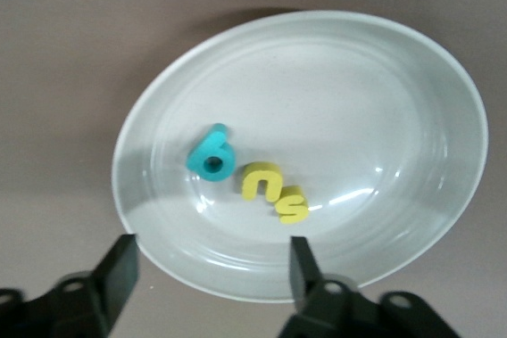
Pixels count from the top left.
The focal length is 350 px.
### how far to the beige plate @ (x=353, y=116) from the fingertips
4.0 inches.

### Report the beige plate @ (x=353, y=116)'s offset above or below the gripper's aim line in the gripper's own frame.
Up by 2.4 inches.

